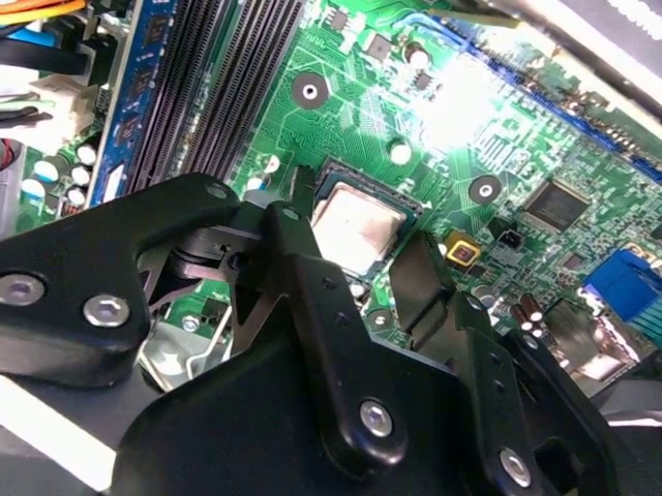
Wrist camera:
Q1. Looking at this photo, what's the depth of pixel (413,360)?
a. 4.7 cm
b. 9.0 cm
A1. b

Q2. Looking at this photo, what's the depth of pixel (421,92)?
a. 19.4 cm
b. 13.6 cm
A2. b

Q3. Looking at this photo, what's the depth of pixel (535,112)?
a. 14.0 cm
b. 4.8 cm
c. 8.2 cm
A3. a

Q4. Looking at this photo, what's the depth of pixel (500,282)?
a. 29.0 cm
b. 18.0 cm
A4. b

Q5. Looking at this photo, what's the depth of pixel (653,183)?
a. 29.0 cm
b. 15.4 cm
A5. b

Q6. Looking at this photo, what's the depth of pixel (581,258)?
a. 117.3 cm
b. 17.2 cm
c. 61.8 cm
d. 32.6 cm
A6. b

